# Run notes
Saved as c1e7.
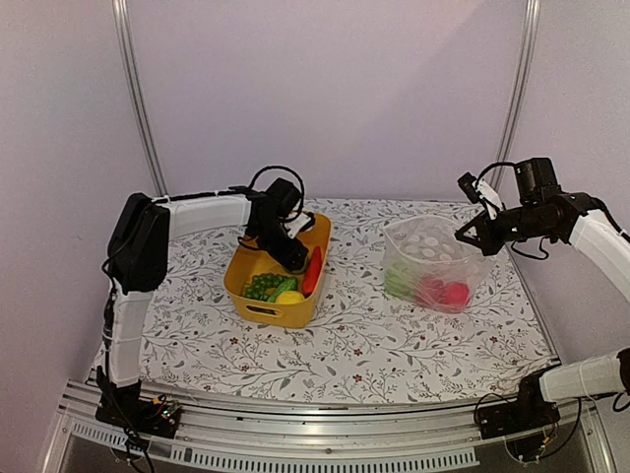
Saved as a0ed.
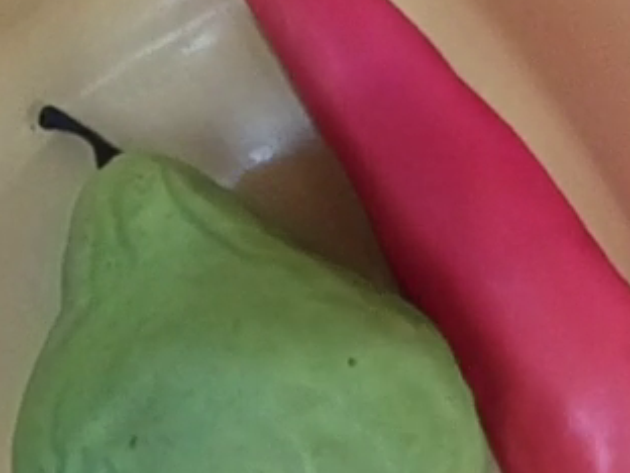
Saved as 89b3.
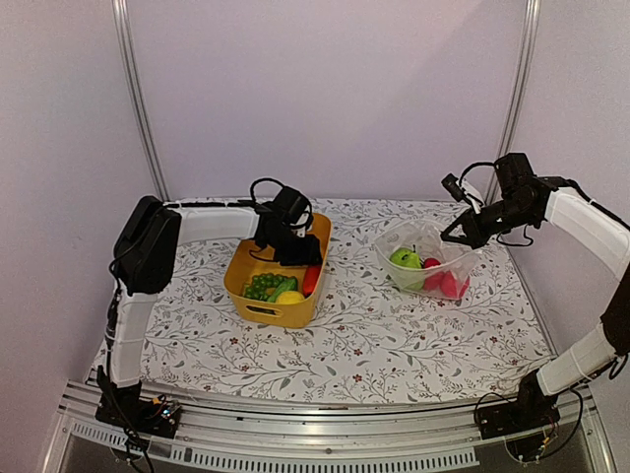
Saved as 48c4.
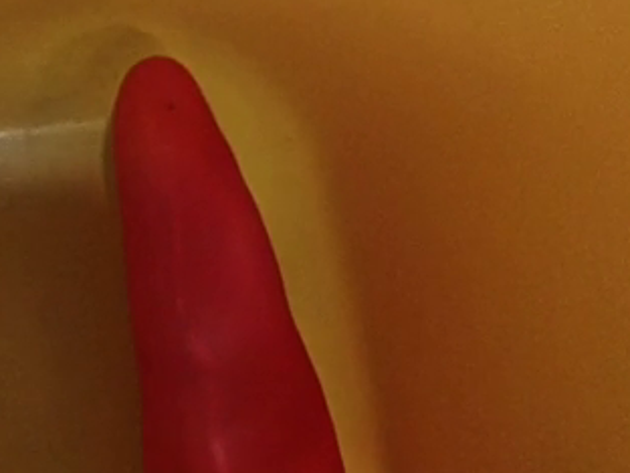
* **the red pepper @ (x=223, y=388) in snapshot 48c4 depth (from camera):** 9 cm
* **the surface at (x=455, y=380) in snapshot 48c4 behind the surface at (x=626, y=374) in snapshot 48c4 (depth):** 3 cm
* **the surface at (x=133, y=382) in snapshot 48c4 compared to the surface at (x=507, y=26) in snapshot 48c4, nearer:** the surface at (x=507, y=26) in snapshot 48c4
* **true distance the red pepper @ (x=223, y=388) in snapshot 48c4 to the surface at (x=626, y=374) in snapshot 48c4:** 5 cm
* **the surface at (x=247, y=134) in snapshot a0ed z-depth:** 13 cm
